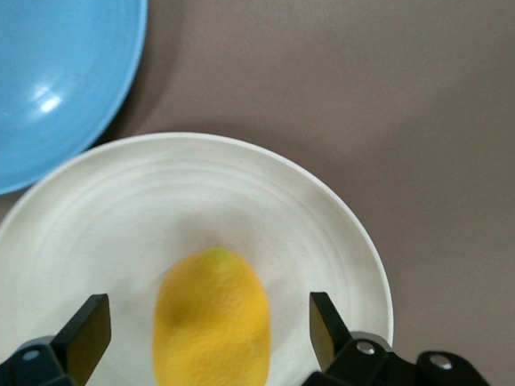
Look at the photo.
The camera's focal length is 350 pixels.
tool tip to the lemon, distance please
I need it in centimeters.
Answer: ~1.5 centimeters
